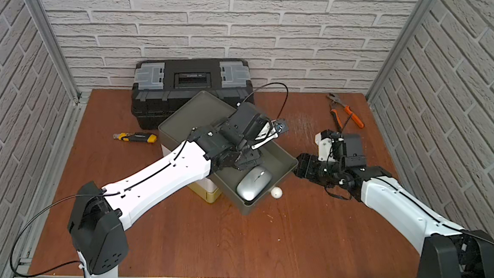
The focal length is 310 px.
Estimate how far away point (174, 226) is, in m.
0.902
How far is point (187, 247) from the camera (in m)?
0.864
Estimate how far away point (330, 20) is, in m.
1.021
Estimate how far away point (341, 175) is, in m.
0.673
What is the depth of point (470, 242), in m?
0.462
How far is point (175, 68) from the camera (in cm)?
107.3
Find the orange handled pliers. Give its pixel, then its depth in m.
(334, 102), 1.207 m
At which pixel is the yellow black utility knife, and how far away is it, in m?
(125, 136), 1.085 m
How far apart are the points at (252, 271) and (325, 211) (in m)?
0.289
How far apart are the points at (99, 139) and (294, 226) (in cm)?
71.2
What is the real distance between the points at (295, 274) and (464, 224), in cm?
46.1
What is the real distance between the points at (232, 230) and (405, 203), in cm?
48.0
